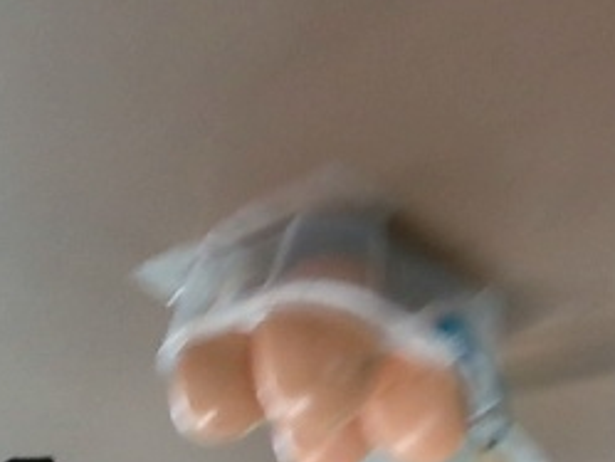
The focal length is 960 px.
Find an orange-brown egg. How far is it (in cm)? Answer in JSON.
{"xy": [314, 354], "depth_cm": 31.2}
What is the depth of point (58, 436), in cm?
57.9
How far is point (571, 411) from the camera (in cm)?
43.0
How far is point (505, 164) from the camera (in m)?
0.289
